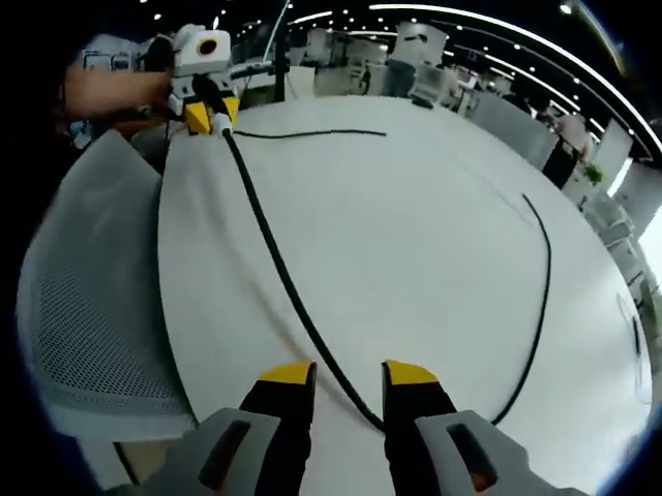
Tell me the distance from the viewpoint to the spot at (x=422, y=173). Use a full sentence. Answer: Along the camera's viewing axis, the spot at (x=422, y=173) is 13.8 in out.
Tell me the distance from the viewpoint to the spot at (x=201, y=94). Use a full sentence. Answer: Along the camera's viewing axis, the spot at (x=201, y=94) is 7.5 in out.
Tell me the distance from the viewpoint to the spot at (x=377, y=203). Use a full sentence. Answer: Along the camera's viewing axis, the spot at (x=377, y=203) is 11.2 in out.
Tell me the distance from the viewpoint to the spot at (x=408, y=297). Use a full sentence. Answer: Along the camera's viewing axis, the spot at (x=408, y=297) is 8.1 in out.
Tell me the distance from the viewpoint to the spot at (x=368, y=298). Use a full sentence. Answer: Along the camera's viewing axis, the spot at (x=368, y=298) is 8.0 in out.
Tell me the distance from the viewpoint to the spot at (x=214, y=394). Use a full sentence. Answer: Along the camera's viewing axis, the spot at (x=214, y=394) is 5.3 in out.
